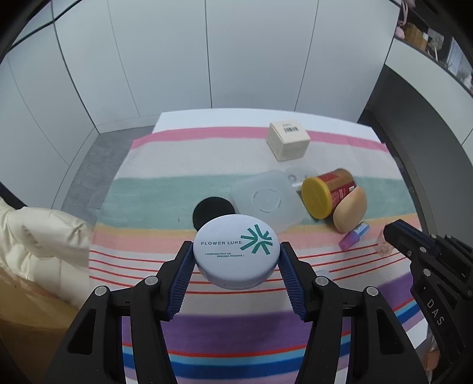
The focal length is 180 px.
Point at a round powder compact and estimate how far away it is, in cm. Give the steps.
Location: (236, 251)
Edge pixels: (193, 252), (280, 252)
Apparent size = 280 - 193 = 87 px
Real size ≈ 5.4 cm
Distance from the camera = focal length · real size / apparent size = 180 · 5.4 / 87 = 11.2 cm
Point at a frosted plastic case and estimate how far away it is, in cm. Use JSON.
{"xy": [266, 204], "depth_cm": 22.1}
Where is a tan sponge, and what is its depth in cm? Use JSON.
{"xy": [350, 210], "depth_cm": 19.1}
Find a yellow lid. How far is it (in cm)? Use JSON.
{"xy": [328, 192], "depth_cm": 19.7}
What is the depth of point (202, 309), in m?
0.181
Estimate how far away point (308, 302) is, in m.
0.064
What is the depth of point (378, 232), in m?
0.227
